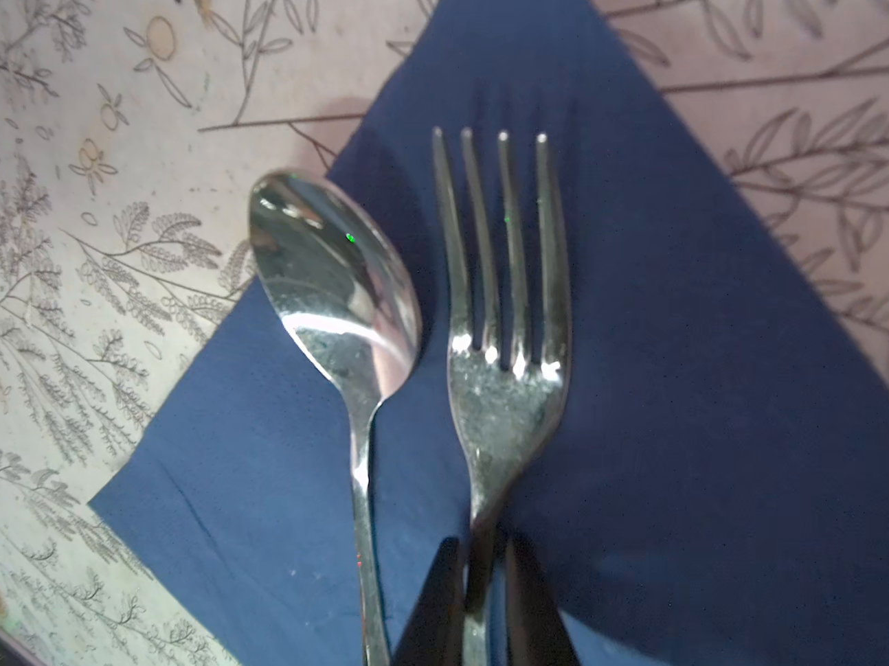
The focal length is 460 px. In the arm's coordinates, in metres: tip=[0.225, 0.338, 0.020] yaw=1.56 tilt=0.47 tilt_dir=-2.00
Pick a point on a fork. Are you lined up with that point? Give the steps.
Fork: pixel (503, 386)
Spot straight below the gripper: (481, 565)
Error right in the image ≈ 0.005 m
Error up in the image ≈ 0.039 m
Image right, in the arm's axes = (cos(yaw), sin(yaw)) = (cos(1.56), sin(1.56)) = (0.011, 1.000)
Image up, in the arm's axes = (-sin(yaw), cos(yaw)) = (-1.000, 0.011)
Move = error right * image right + error up * image up = 0.005 * (0.011, 1.000) + 0.039 * (-1.000, 0.011) = (-0.039, 0.005) m
New position = tip + move = (0.225, 0.338) + (-0.039, 0.005) = (0.186, 0.343) m
Distance to move = sqrt((-0.039)^2 + 0.005^2) = 0.039 m
Lined up (within 0.02 m)? 0.039 >= 0.02, so no
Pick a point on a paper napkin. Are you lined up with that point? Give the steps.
Paper napkin: pixel (724, 435)
Spot straight below the gripper: (481, 565)
Error right in the image ≈ 0.041 m
Error up in the image ≈ 0.036 m
Image right, in the arm's axes = (cos(yaw), sin(yaw)) = (cos(1.56), sin(1.56)) = (0.011, 1.000)
Image up, in the arm's axes = (-sin(yaw), cos(yaw)) = (-1.000, 0.011)
Move = error right * image right + error up * image up = 0.041 * (0.011, 1.000) + 0.036 * (-1.000, 0.011) = (-0.036, 0.041) m
New position = tip + move = (0.225, 0.338) + (-0.036, 0.041) = (0.189, 0.379) m
Distance to move = sqrt((-0.036)^2 + 0.041^2) = 0.055 m
Lined up (within 0.02 m)? 0.055 >= 0.02, so no
